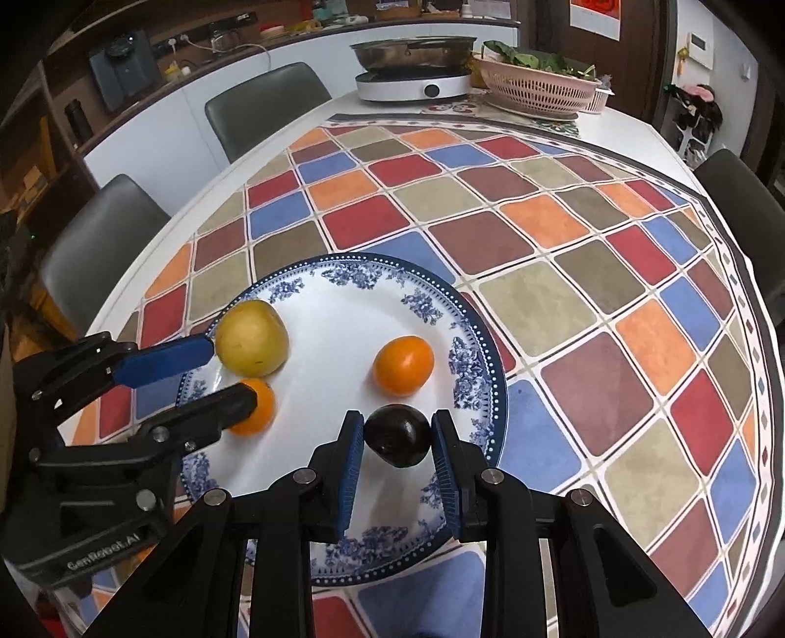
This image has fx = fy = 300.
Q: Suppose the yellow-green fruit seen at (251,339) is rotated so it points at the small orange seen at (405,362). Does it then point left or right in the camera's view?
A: Right.
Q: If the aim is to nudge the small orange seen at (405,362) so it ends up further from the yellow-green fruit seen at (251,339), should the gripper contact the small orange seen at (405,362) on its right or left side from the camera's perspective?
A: Left.
